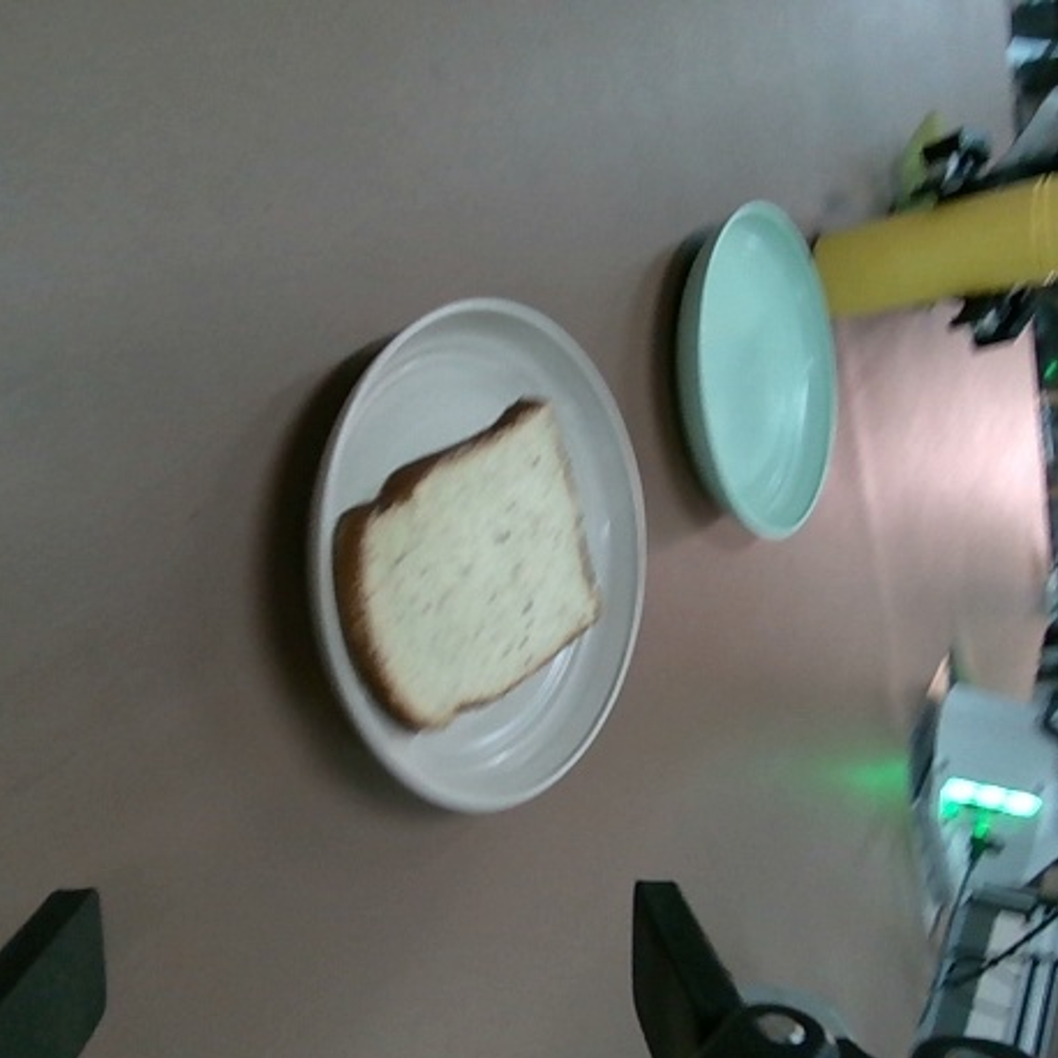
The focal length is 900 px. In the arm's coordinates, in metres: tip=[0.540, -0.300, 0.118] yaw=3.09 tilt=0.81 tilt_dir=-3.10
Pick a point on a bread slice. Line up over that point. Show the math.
Bread slice: pixel (465, 583)
Going straight down, the gripper lands at: (61, 781)
Error right in the picture ≈ 0.153 m
Error up in the picture ≈ 0.051 m
Picture right, in the arm's axes = (cos(yaw), sin(yaw)) = (cos(3.09), sin(3.09)) = (-0.999, 0.052)
Picture up, in the arm's axes = (-sin(yaw), cos(yaw)) = (-0.052, -0.999)
Move = error right × picture right + error up × picture up = 0.153 × (-0.999, 0.052) + 0.051 × (-0.052, -0.999) = (-0.155, -0.043) m
New position = tip + move = (0.540, -0.300) + (-0.155, -0.043) = (0.385, -0.343) m
Length of the move = √((-0.155)² + (-0.043)²) = 0.161 m
Lined up before the move (within 0.02 m)? 0.161 ≥ 0.02, so no
